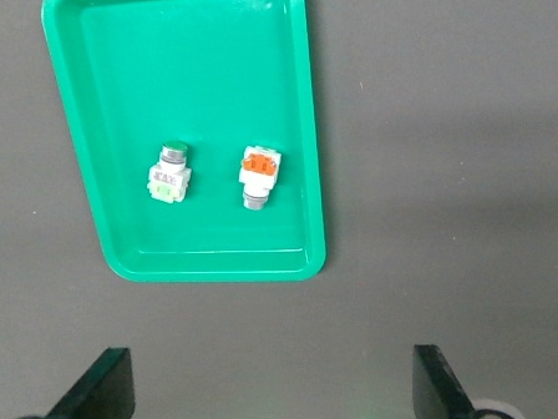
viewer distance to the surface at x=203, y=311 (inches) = 24.7
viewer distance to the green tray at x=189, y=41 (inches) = 19.4
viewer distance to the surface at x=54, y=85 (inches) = 21.3
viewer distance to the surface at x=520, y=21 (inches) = 16.9
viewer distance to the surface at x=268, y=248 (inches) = 22.6
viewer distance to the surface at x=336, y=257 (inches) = 22.1
